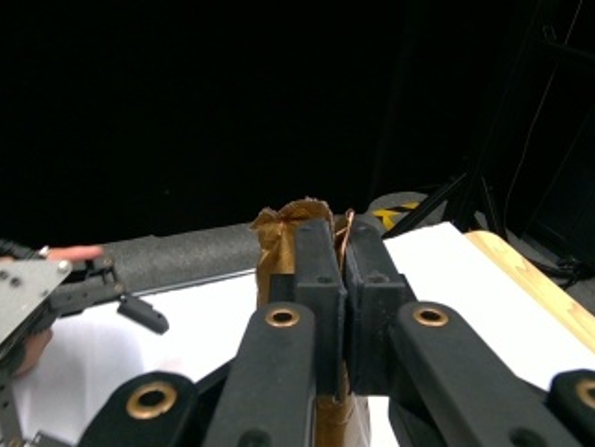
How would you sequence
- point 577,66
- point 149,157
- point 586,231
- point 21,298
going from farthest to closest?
point 586,231
point 149,157
point 577,66
point 21,298

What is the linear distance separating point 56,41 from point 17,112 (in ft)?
0.715

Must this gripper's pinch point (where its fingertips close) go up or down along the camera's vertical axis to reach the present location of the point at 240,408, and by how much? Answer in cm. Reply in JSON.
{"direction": "down", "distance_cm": 1.7}

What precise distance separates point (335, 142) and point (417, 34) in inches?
17.00

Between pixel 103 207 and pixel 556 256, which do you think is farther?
pixel 556 256

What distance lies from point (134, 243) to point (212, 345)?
1.218 meters

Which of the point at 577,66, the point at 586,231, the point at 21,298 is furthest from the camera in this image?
the point at 586,231

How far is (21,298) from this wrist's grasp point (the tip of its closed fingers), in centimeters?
20.4

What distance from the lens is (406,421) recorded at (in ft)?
0.229

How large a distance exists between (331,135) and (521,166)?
2.069ft

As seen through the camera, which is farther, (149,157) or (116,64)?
(149,157)

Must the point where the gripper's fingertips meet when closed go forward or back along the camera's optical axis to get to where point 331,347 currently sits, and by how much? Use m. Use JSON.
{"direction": "back", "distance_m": 0.034}

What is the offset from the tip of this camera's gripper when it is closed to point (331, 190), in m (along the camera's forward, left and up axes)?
(1.464, -0.125, 0.133)

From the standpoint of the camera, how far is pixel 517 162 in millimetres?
1316

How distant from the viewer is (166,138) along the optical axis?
1.225 metres

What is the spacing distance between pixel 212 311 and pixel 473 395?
1.187 feet

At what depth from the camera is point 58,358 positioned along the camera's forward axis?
343 millimetres

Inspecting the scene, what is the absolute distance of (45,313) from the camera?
26.7 centimetres

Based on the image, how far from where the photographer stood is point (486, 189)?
1389 millimetres

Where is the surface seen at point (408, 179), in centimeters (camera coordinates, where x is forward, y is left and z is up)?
(167.6, -45.9, 18.2)

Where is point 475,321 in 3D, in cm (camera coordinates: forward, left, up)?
(40.1, -17.7, -9.7)

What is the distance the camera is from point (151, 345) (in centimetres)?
36.1

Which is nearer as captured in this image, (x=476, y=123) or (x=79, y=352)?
(x=79, y=352)

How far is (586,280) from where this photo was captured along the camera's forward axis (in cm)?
145.1

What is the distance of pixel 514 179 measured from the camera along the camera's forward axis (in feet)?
4.429

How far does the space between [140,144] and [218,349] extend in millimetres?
998

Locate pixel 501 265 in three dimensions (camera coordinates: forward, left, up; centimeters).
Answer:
(49.7, -25.1, -5.2)
